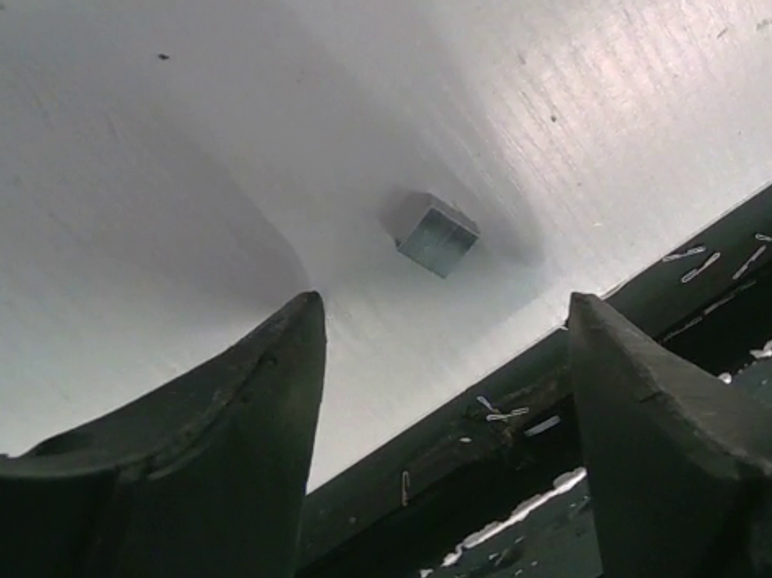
To grasp the small grey block near x=438, y=240, the gripper must open about 1.6 centimetres.
